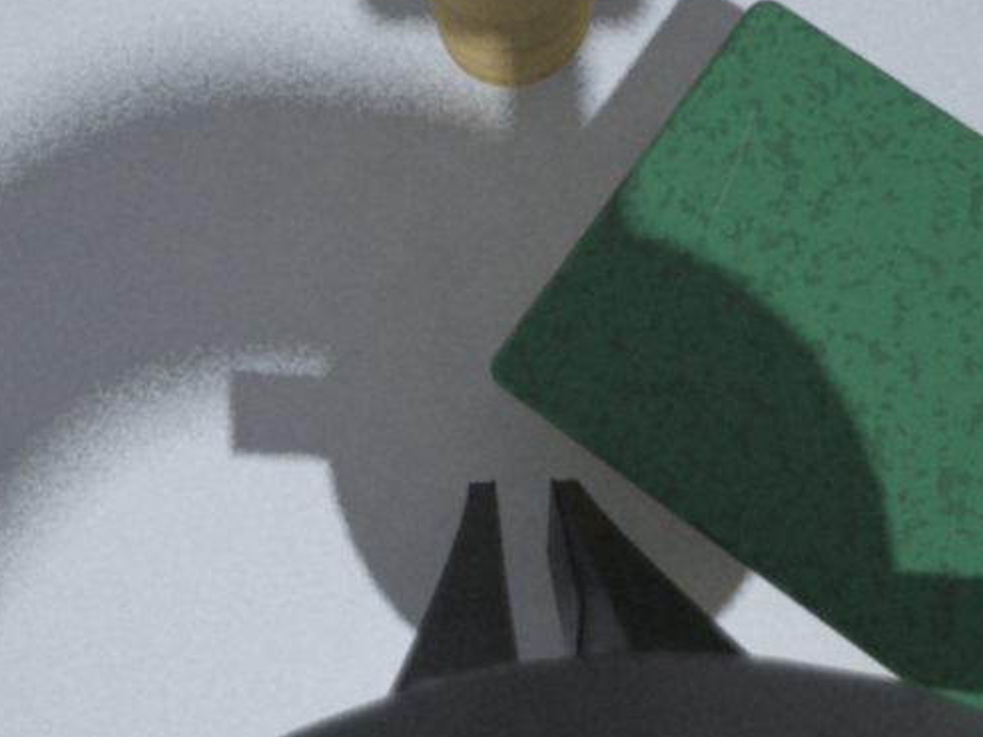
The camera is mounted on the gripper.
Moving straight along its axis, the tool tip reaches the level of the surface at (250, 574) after 1.2 centimetres.
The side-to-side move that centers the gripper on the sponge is 3.9 centimetres right.
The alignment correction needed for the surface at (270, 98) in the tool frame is 4.4 centimetres left and 5.7 centimetres up.
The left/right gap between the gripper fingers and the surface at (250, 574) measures 4.9 centimetres left.
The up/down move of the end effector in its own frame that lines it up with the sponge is 3.1 centimetres up.
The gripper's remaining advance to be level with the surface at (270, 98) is 5.3 centimetres.
